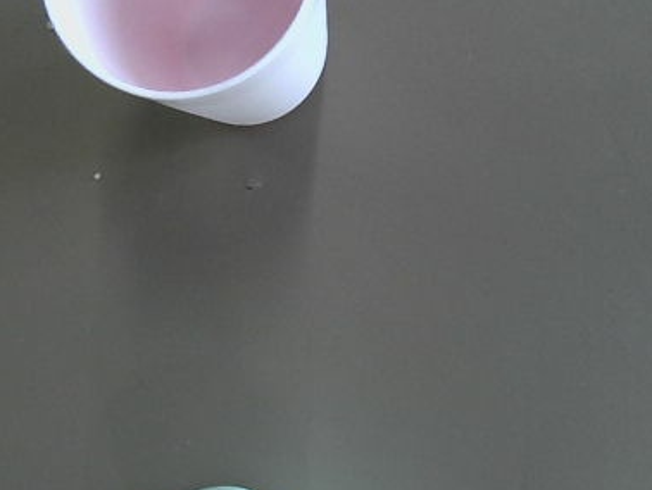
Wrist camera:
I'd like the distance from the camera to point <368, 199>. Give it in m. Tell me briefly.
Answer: From where the picture was taken, point <368, 199> is about 0.282 m away.
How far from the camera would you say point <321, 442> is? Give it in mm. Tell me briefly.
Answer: Seen from the camera, point <321, 442> lies at a depth of 279 mm.
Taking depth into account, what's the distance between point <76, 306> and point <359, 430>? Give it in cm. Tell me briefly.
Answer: Point <76, 306> and point <359, 430> sit about 11.3 cm from each other.
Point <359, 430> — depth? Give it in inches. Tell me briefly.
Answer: Seen from the camera, point <359, 430> lies at a depth of 10.9 in.
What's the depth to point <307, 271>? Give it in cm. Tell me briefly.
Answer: The camera is separated from point <307, 271> by 28.3 cm.
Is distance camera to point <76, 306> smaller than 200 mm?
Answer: no
